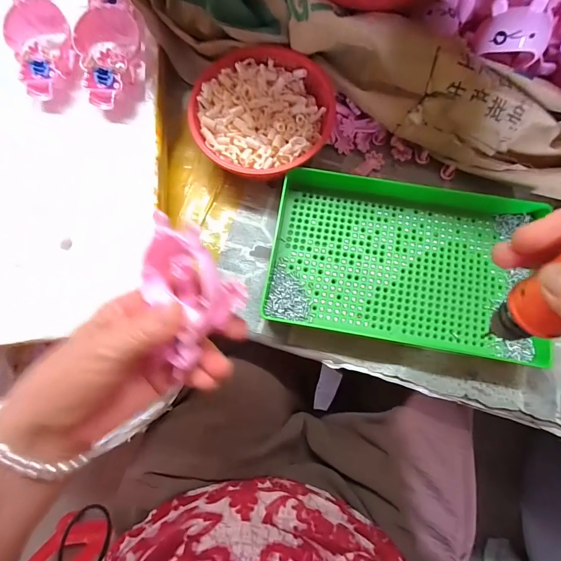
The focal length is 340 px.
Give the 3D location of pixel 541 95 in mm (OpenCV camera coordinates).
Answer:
(234, -166, 301)

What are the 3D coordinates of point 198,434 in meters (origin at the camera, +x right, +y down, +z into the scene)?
(-0.089, 0.167, 0.365)

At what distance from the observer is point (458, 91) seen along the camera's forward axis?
0.287 meters

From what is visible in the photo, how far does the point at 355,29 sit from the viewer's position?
281 mm

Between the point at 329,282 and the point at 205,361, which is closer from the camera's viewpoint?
the point at 205,361

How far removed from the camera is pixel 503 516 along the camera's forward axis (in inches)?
31.01

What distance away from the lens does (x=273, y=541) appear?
26.8 centimetres

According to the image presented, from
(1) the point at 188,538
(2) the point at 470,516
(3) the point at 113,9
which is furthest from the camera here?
(2) the point at 470,516

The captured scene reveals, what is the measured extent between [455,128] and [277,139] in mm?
169

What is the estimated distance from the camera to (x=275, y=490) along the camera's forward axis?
0.328 metres

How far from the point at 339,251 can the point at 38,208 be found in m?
0.397

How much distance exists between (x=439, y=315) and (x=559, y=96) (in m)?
0.219

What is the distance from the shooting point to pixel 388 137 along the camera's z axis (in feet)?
1.150

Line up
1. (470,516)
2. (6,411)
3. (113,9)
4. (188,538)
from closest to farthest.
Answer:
1. (6,411)
2. (188,538)
3. (113,9)
4. (470,516)

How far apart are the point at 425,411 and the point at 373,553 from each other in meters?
0.136

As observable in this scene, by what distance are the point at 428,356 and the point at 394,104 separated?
0.237 metres

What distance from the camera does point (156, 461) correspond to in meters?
0.365

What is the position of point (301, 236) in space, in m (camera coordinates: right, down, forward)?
(0.021, -0.043, 0.330)

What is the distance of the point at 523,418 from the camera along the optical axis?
0.302 m

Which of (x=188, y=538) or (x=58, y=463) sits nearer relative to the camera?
(x=58, y=463)

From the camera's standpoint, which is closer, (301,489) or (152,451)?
(301,489)

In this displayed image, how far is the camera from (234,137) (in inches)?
12.43

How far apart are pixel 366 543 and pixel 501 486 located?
0.711 metres
